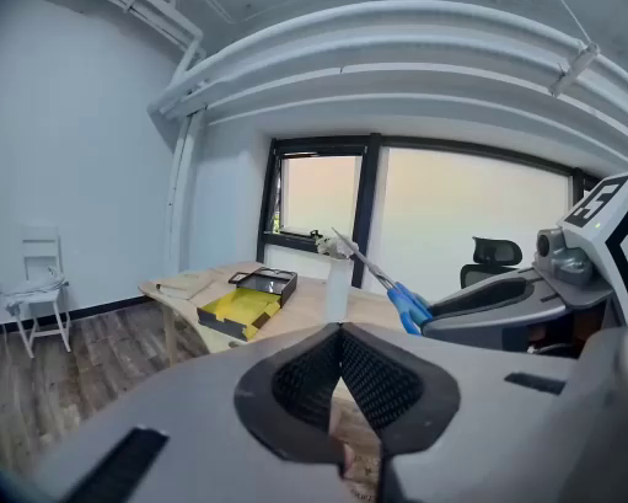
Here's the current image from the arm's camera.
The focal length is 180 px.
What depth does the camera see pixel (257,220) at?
162.1 centimeters.
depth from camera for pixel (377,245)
133.3 centimeters.
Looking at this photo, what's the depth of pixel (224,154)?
148.7 centimeters.
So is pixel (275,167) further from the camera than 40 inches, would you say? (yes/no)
Yes.
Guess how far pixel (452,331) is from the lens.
10.7 centimeters.
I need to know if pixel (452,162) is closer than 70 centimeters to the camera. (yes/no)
No.
